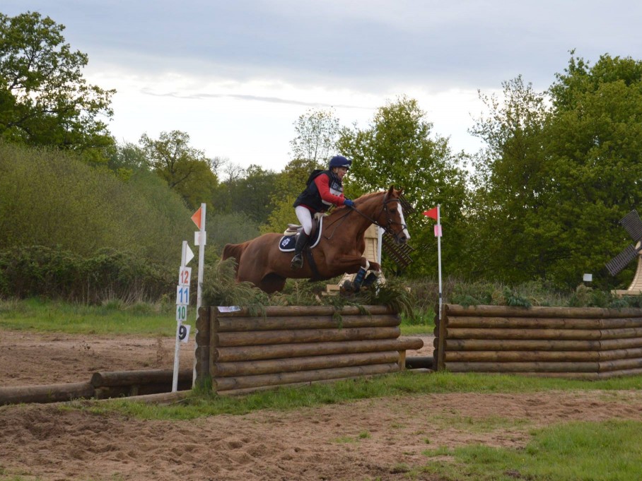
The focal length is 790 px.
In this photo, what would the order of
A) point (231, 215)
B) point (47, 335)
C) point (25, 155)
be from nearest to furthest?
point (47, 335) → point (25, 155) → point (231, 215)

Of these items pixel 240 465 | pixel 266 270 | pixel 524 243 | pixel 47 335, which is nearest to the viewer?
pixel 240 465

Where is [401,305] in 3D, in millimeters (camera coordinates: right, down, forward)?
(1112, 902, 10920)

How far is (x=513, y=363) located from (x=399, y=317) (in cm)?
192

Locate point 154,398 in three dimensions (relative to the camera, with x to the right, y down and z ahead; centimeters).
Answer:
(-172, 163, 815)

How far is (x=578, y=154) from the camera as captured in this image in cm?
3376

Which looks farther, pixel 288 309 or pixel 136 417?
pixel 288 309

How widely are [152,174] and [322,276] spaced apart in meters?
42.2

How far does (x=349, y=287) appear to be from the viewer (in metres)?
10.8

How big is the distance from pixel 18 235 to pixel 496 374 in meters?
18.0

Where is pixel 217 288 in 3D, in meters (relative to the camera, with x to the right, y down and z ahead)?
(-1.15, 0.54, 8.78)

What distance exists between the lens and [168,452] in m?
6.16

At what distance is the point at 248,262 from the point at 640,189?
2583cm

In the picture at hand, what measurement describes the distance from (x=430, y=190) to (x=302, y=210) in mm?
24462

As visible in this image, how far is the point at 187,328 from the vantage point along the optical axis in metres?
8.54

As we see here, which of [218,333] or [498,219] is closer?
[218,333]

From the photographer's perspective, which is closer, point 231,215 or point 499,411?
point 499,411

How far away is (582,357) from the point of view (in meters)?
12.2

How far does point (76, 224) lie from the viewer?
2576cm

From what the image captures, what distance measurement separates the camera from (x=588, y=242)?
105 feet

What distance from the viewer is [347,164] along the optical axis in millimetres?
10328

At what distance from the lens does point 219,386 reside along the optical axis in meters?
8.49

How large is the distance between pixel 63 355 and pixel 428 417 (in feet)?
20.1
